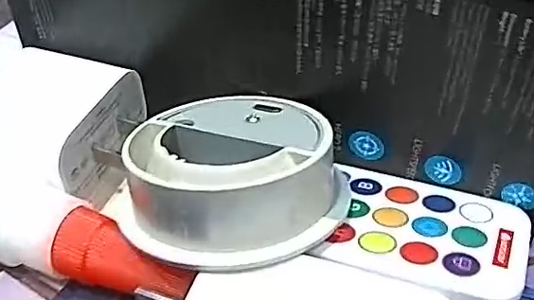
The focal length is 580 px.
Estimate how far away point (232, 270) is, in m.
0.123
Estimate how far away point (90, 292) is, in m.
0.147
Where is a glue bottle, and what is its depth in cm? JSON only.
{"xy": [51, 233], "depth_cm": 13.5}
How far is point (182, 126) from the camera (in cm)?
14.4
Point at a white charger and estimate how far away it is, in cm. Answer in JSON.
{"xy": [89, 120], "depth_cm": 15.2}
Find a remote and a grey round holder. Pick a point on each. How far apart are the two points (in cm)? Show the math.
Remote: pixel (431, 243), depth ≈ 13.0 cm
Grey round holder: pixel (233, 176), depth ≈ 12.4 cm
Difference across the image ≈ 4.7 cm
Depth difference = 13.0 − 12.4 = 0.6 cm
Distance = √(difference across the image² + depth difference²) = √(4.7² + 0.6²) = 4.7 cm
